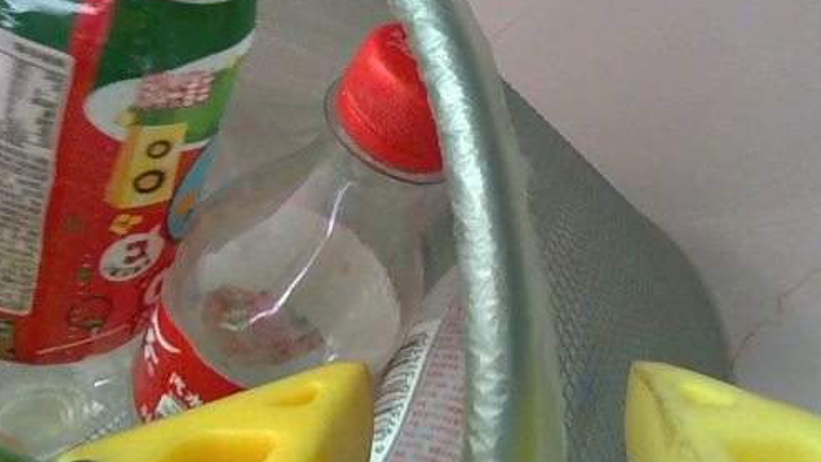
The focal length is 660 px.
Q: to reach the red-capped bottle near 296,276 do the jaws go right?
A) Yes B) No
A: B
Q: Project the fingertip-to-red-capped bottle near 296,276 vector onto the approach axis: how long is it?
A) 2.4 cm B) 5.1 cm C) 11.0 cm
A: B
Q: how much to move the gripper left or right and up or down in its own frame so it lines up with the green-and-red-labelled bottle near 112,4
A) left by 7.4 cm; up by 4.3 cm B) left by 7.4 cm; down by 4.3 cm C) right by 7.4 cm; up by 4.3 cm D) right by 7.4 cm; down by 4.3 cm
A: A
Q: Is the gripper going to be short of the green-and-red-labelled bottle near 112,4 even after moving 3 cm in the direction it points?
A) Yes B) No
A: A
